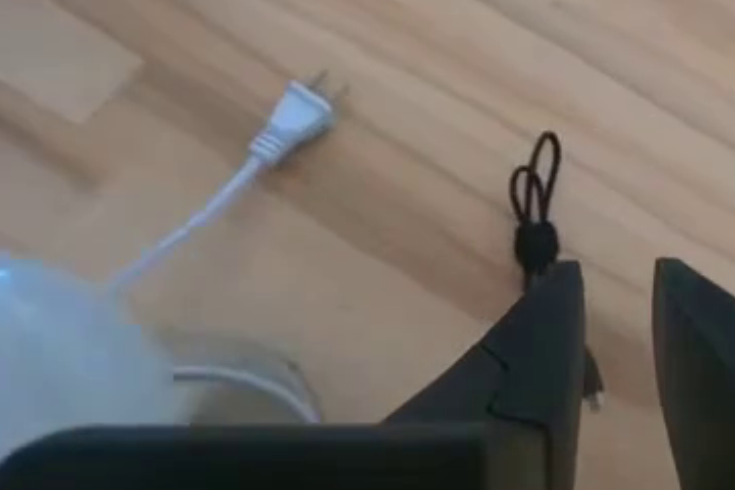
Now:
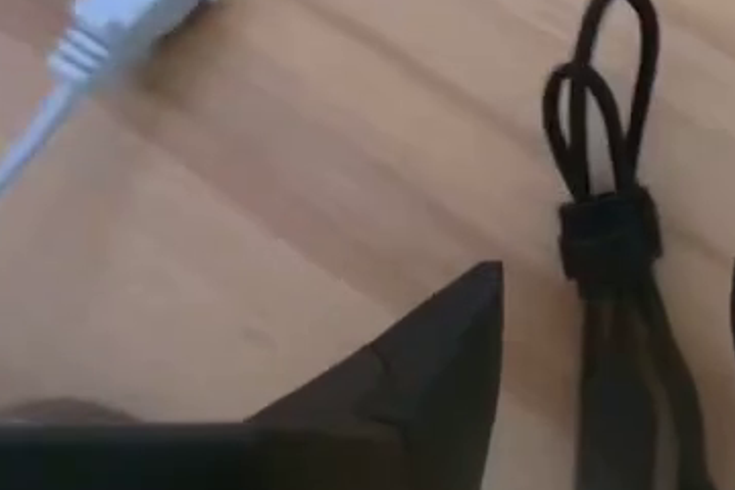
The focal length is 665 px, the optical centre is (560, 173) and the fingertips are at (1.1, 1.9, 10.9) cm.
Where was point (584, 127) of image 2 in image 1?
[530, 194]
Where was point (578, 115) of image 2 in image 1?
[528, 189]
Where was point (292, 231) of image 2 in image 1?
[372, 248]
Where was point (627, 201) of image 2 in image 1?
[548, 225]
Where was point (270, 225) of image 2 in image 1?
[358, 244]
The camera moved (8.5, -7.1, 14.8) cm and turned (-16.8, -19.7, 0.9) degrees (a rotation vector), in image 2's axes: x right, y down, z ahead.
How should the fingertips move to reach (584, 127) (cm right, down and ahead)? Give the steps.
Same point in image 1: (530, 194)
Lens distortion: small
With the camera's turn undone = (530, 194) rotated by (16.8, 19.7, -0.9) degrees = (768, -12)
Disparity in x = 768 − 584 = 184 px
Pixels from centre = 768 − 560 = 208 px
Depth = (focal length × move right − pixels from centre × move ahead) / disparity = (665 × 8.5 − 208 × 14.8) / 184 = (5652.5 − 3078.4) / 184 = 2574.1 / 184 = 14.0 cm
Right of the camera = (x − centre x) × depth / focal length = (584 − 560) × 14.0 / 665 = 0.5 cm
Down from the camera = (y − centre y) × depth / focal length = (127 − 173) × 14.0 / 665 = -1.0 cm
Offset = (right, down, depth) − fingertips = (0.5, -1.0, 14.0) − (1.1, 1.9, 10.9) = (-0.6, -2.9, 3.1) cm
Between the fingers? no
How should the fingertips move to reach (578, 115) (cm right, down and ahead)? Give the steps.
Same point in image 1: (528, 189)
Lens distortion: small
With the camera's turn undone = (528, 189) rotated by (16.8, 19.7, -0.9) degrees = (766, -18)
Disparity in x = 766 − 578 = 188 px
Pixels from centre = 766 − 560 = 206 px
Depth = (focal length × move right − pixels from centre × move ahead) / disparity = (665 × 8.5 − 206 × 14.8) / 188 = (5652.5 − 3048.8) / 188 = 2603.7 / 188 = 13.8 cm
Right of the camera = (x − centre x) × depth / focal length = (578 − 560) × 13.8 / 665 = 0.4 cm
Down from the camera = (y − centre y) × depth / focal length = (115 − 173) × 13.8 / 665 = -1.2 cm
Offset = (right, down, depth) − fingertips = (0.4, -1.2, 13.8) − (1.1, 1.9, 10.9) = (-0.7, -3.1, 2.9) cm
Between the fingers? no
